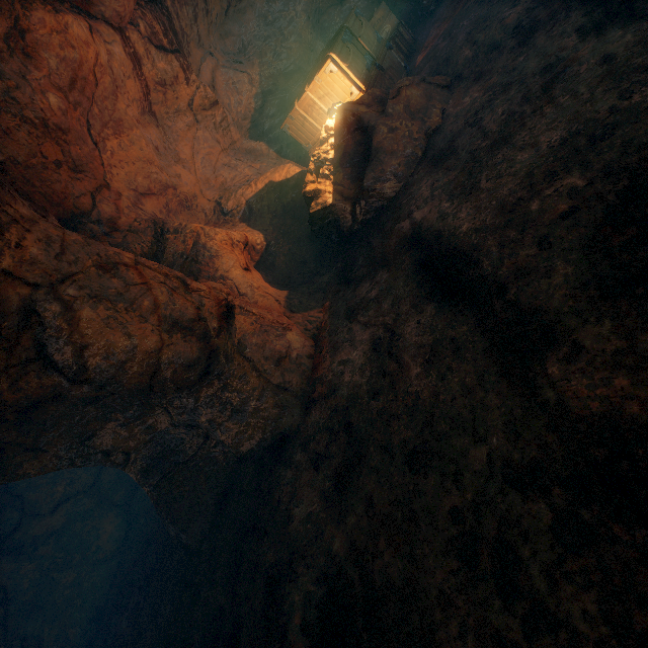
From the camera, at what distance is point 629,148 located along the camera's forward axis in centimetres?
251

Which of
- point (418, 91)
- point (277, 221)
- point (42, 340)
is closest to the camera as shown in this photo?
point (42, 340)

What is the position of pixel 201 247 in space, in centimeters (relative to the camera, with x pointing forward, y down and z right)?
(539, -127, -203)

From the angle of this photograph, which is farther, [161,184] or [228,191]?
[228,191]

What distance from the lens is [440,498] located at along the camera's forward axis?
2.53m

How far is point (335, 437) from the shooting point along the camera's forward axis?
3.74 metres

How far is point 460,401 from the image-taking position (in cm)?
277

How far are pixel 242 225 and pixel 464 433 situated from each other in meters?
6.39

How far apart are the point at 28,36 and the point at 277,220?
14.6 feet

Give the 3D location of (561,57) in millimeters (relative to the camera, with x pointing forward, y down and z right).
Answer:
(3678, -3028, 2695)

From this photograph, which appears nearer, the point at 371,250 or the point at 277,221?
the point at 371,250

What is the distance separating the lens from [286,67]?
28.5 feet

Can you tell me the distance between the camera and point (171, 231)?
5.34 m

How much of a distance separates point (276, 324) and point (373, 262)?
1767 millimetres

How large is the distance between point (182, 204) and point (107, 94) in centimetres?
228

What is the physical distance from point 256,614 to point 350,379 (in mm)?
2479

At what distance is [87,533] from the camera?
864cm

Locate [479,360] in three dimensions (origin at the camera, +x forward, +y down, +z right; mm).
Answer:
(2789, 318, 1338)

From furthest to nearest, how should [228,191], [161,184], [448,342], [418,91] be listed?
1. [228,191]
2. [161,184]
3. [418,91]
4. [448,342]

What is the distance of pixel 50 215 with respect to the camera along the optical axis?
156 inches

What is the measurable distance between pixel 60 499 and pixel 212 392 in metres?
7.86

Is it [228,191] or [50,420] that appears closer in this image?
[50,420]

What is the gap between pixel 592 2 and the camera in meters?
3.80
